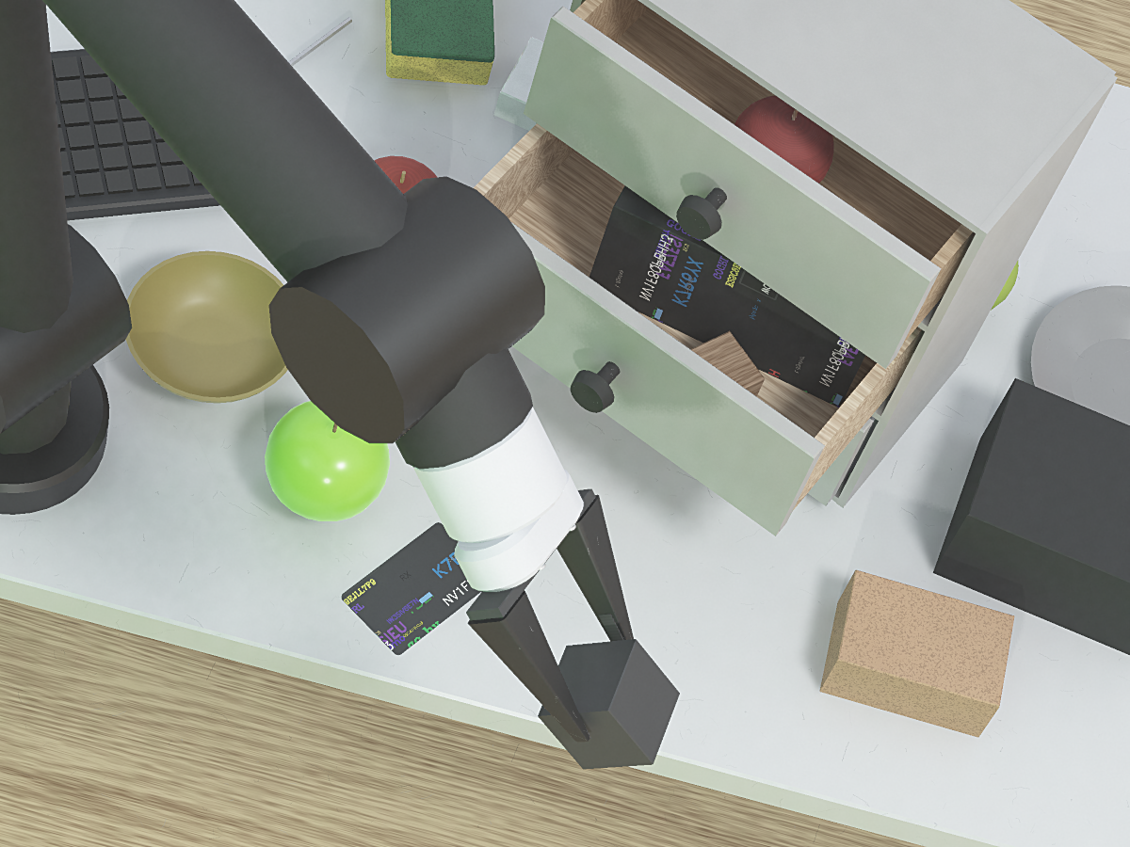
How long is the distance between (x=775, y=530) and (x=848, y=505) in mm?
170

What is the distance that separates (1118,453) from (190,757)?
1144 mm

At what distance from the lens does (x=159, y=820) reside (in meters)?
2.860

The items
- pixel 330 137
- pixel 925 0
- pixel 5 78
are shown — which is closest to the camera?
pixel 330 137

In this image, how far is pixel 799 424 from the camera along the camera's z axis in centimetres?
196.1

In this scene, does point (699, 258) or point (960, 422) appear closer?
point (699, 258)

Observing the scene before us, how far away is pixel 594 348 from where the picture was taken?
1.900 metres

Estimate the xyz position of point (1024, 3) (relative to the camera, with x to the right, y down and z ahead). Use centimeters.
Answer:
(51.4, -47.1, 355.0)

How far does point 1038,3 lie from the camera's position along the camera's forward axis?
3554 millimetres

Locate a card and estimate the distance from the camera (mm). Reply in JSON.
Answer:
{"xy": [411, 590], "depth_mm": 1981}

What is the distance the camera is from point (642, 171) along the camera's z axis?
1881 mm

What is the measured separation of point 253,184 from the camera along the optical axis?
1.513 meters

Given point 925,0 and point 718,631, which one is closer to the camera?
point 925,0

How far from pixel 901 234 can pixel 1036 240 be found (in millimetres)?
321

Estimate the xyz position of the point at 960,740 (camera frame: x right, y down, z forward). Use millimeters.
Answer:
(249, 200, 1999)

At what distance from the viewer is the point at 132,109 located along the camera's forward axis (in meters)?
2.110

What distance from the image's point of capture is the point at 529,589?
6.554 feet

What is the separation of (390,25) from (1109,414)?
1.830ft
